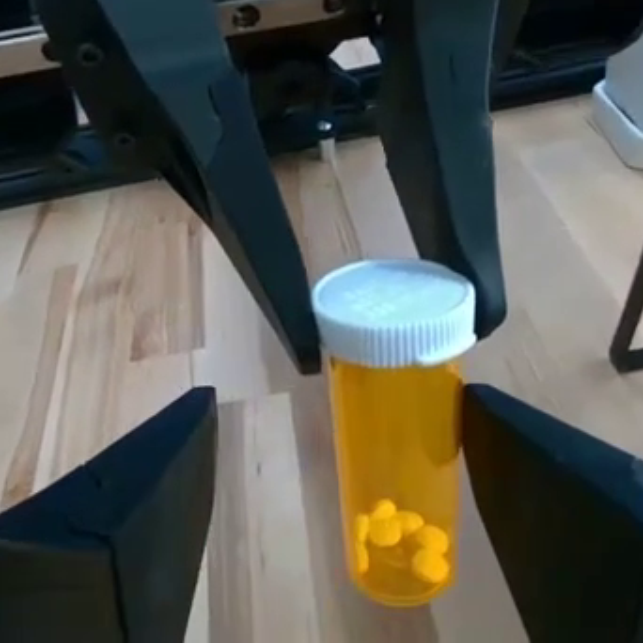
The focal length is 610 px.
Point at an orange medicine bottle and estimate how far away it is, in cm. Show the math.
Pixel: (401, 459)
Endpoints: (393, 260), (393, 606)
Span in pixels = 606 − 260 = 346 px
Real span ≈ 6.0 cm
Depth = focal length × real span ÷ span in pixels = 610 × 6.0 ÷ 346 = 10.6 cm
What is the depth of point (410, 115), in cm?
11.6
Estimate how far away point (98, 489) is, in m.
0.068
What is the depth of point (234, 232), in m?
0.097
